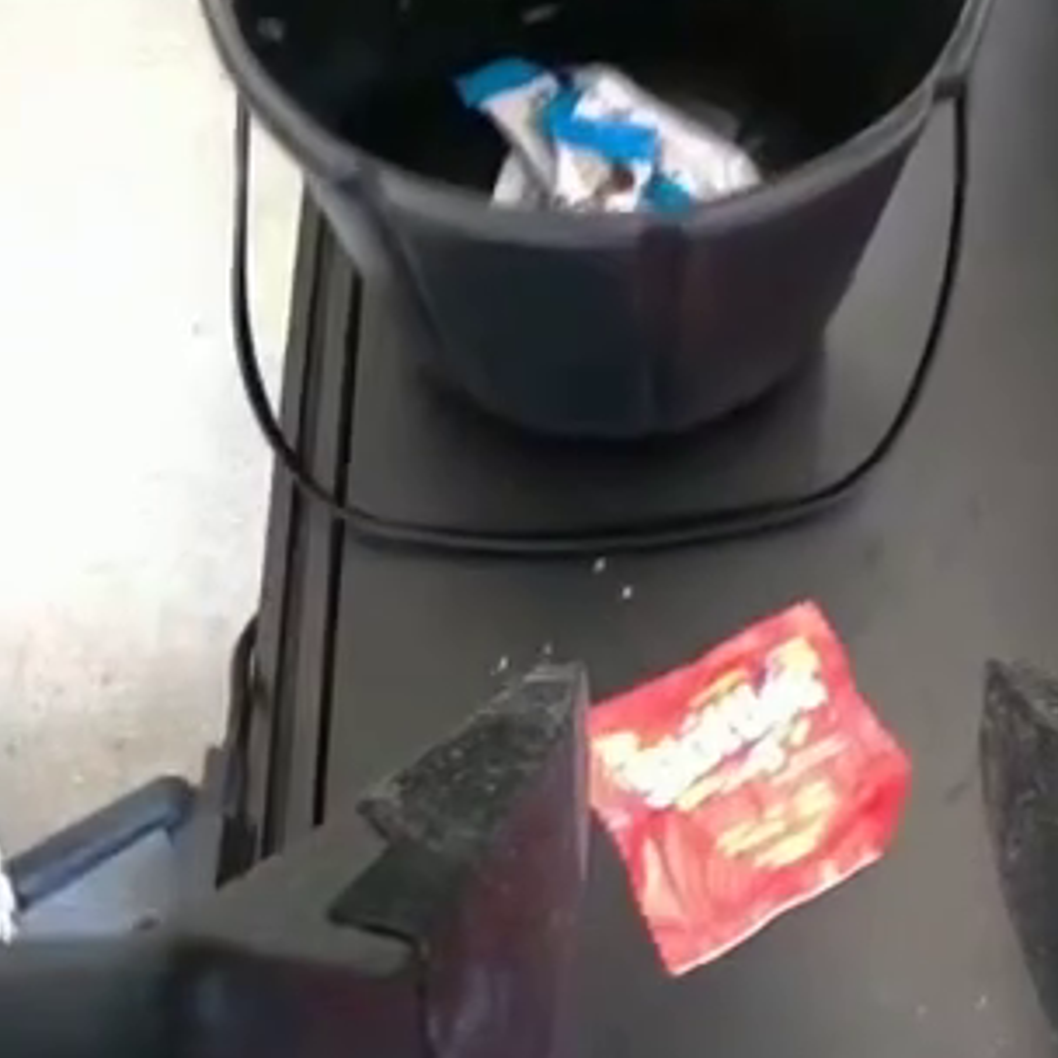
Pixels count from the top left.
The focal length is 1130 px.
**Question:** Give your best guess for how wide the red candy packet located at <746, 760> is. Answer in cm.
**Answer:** I'd say 7.9cm.

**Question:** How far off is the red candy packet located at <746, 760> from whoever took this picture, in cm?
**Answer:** Roughly 31.3cm.

